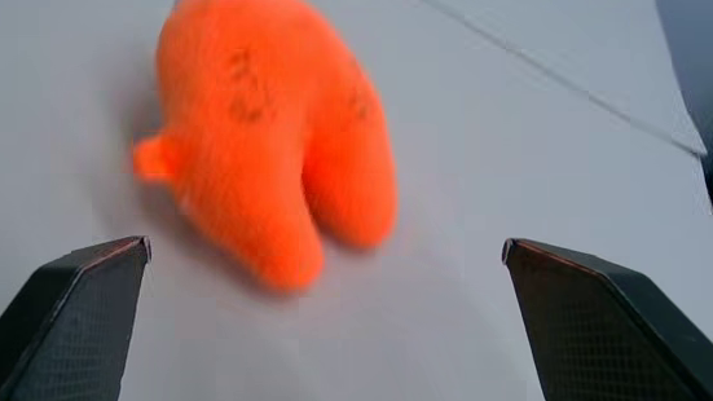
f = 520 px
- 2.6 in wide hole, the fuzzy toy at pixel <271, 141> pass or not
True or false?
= false
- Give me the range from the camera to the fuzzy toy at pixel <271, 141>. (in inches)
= 6.1
